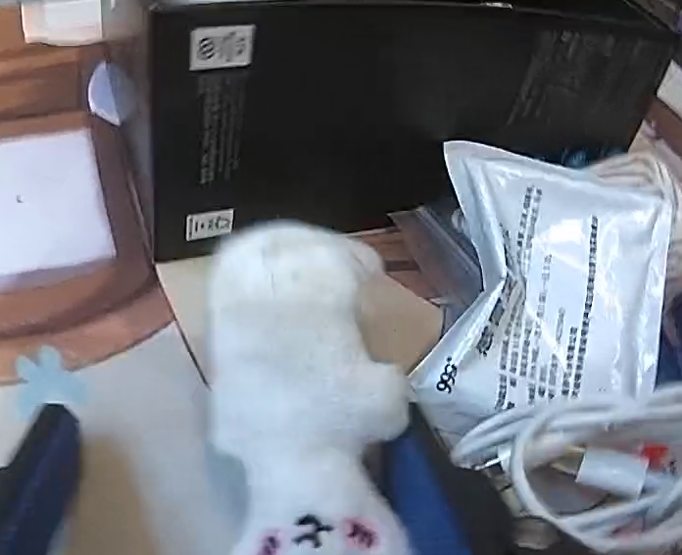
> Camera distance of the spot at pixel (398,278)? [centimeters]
approx. 17.2 cm
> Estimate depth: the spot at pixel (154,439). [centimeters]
approx. 12.5 cm
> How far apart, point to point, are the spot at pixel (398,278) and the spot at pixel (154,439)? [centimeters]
approx. 8.2 cm
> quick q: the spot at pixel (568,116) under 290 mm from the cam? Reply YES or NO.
YES
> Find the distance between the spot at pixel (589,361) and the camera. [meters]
approx. 0.144 m
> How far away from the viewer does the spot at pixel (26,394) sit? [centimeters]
approx. 12.3 cm
